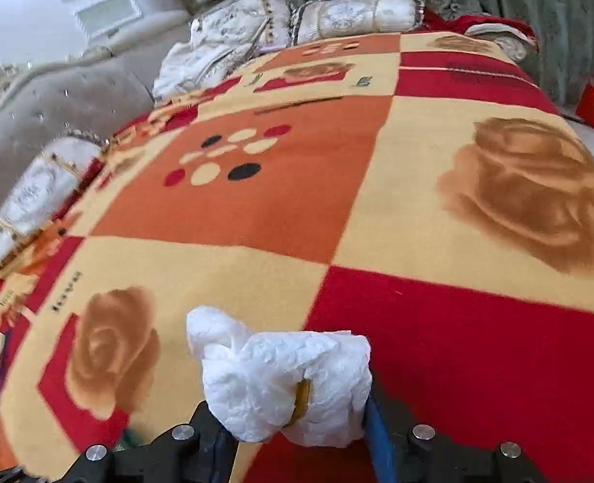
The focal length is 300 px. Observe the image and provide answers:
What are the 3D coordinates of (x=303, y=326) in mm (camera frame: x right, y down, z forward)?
(3, 42, 145)

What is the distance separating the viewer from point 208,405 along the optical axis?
0.245 feet

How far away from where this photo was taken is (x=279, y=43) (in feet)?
4.481

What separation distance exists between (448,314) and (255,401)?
0.328 feet

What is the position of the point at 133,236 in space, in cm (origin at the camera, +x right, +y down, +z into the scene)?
(-16.1, -1.2, 26.8)

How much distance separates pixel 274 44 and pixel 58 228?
1349mm

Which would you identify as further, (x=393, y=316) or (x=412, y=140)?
(x=412, y=140)

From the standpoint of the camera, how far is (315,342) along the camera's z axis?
0.284 feet

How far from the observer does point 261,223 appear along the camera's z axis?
21.1cm

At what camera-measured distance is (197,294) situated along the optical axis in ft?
0.597

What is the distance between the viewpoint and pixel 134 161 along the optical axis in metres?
0.456

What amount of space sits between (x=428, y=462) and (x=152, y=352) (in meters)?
0.163

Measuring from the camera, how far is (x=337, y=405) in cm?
8.1

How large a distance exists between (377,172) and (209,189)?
15.2cm

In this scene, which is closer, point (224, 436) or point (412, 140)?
point (224, 436)

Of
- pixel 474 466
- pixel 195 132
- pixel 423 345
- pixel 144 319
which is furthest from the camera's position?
pixel 195 132

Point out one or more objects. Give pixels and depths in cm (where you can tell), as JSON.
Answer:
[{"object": "crumpled tissue", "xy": [289, 387], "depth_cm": 7.8}, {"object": "grey tufted headboard", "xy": [3, 115]}]

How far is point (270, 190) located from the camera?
23.7 centimetres
